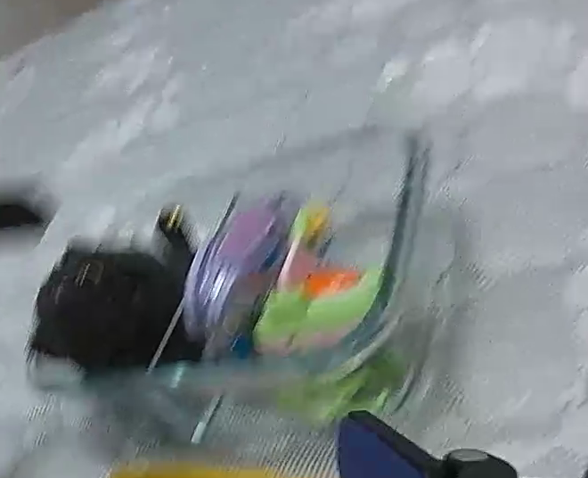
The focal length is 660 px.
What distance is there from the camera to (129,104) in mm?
726

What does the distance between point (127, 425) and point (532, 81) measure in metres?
0.298

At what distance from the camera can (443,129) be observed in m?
0.383

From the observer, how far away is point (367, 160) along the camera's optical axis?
0.395 meters

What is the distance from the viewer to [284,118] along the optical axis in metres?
0.500

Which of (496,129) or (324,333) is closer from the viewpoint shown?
(324,333)

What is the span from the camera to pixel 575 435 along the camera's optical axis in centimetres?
20.3

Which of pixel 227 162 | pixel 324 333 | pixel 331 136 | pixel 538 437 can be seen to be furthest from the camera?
pixel 227 162

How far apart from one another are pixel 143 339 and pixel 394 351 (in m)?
0.110

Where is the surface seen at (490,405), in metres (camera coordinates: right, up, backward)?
(0.073, -0.058, -0.229)

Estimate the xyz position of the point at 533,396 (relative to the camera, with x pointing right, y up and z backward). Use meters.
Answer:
(0.088, -0.054, -0.223)

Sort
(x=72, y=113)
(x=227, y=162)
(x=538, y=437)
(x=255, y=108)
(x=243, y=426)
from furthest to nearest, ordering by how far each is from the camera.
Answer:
1. (x=72, y=113)
2. (x=255, y=108)
3. (x=227, y=162)
4. (x=243, y=426)
5. (x=538, y=437)

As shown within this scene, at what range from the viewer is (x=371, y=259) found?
0.324 metres

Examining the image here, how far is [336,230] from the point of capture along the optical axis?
1.168ft

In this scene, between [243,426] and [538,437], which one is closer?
[538,437]

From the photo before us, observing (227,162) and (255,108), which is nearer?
(227,162)

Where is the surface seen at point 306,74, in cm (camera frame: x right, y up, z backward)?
(1.4, 13.6, -54.5)

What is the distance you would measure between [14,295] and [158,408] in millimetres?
239

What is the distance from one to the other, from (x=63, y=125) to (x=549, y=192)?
67.1 centimetres

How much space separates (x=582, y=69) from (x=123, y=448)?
32.7cm

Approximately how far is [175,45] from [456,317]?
66.5cm

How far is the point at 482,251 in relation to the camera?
0.293 m

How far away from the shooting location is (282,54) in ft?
1.998
